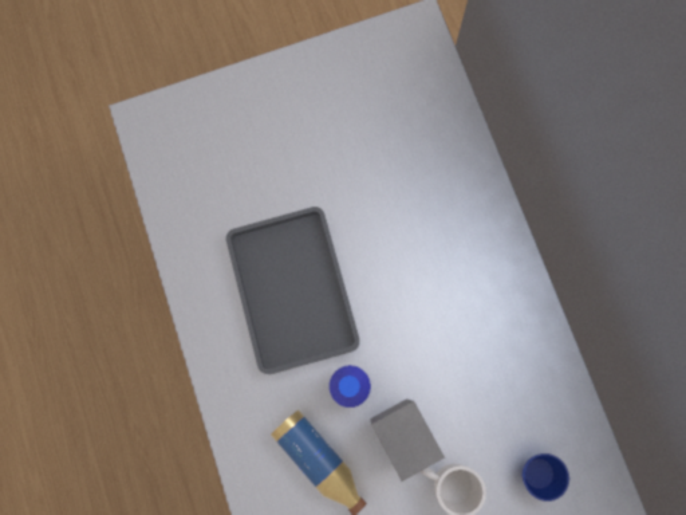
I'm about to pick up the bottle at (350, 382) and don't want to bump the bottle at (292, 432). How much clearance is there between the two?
~5.7 cm
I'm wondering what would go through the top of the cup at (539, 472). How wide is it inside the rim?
~6.7 cm
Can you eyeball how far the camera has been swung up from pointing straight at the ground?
~11°
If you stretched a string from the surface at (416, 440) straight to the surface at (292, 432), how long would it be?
~22.4 cm
